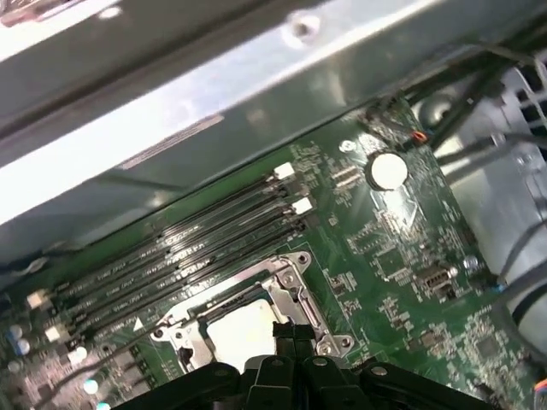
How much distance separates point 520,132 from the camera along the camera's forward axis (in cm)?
21.0

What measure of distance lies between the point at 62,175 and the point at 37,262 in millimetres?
160

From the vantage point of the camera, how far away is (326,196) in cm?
19.8

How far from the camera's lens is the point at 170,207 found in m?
0.193

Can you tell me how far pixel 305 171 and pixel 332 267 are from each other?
59 mm

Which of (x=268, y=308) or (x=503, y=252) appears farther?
(x=503, y=252)

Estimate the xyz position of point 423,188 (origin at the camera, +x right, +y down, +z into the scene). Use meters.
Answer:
(0.089, -0.012, 0.199)

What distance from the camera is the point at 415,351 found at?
202 millimetres

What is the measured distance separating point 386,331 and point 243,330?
0.282 feet

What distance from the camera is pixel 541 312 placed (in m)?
0.217

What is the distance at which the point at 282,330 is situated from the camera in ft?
0.487

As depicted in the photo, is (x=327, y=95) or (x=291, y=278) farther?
(x=291, y=278)

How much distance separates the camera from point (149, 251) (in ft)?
0.639

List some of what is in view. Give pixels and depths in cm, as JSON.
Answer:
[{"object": "cpu", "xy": [244, 328], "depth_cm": 19.0}]

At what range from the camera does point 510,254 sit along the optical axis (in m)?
0.216

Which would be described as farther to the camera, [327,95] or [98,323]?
[98,323]

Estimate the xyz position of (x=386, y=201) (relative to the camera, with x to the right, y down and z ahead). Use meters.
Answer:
(0.067, -0.005, 0.199)
